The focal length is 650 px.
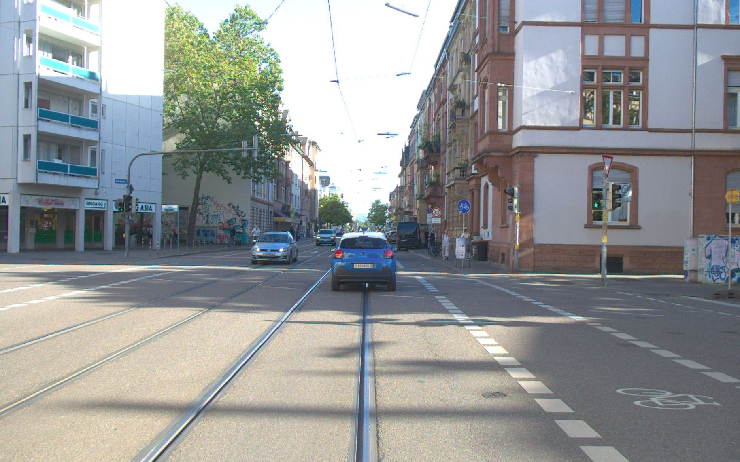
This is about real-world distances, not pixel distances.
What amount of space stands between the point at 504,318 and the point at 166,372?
647cm

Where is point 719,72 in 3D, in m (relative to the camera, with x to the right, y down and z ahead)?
(14.21, -6.14, 26.39)

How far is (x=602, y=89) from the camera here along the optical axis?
26714mm

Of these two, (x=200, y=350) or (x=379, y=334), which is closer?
(x=200, y=350)

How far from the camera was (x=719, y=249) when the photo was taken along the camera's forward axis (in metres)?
22.1

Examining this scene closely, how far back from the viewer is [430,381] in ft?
22.1

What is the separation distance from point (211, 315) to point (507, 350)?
5607 millimetres

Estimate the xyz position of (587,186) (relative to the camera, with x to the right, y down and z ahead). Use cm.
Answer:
(886, -174, 2653)

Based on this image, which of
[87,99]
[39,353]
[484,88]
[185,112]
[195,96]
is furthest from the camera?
[185,112]

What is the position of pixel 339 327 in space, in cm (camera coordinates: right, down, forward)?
(-49, 148, 1050)

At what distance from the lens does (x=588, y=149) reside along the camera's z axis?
26.4 meters

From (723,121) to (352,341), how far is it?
23.3m

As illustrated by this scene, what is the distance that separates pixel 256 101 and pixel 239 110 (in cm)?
334

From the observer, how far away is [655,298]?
16.8m

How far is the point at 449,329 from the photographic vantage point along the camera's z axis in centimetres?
1033

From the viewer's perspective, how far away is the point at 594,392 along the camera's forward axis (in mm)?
6241

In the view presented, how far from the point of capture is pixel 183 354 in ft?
26.3

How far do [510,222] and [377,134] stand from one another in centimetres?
2542

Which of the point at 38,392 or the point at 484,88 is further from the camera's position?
the point at 484,88

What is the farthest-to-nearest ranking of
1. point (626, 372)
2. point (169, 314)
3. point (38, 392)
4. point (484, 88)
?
point (484, 88) > point (169, 314) > point (626, 372) > point (38, 392)

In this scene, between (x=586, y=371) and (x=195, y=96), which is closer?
(x=586, y=371)

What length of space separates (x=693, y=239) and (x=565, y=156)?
19.5 feet

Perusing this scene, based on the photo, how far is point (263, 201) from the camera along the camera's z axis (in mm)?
69528
